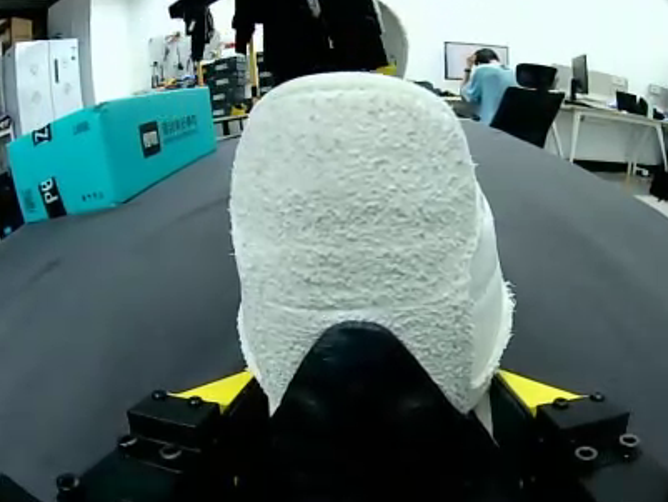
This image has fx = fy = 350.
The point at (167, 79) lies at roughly 3084 mm from the camera.
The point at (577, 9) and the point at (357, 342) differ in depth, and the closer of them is the point at (357, 342).
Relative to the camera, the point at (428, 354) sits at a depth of 74 mm.
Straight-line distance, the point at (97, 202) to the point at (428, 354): 547 mm.
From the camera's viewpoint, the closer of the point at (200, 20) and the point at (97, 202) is the point at (97, 202).
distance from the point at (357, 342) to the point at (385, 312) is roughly 9 mm
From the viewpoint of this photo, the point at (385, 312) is 73 mm away.
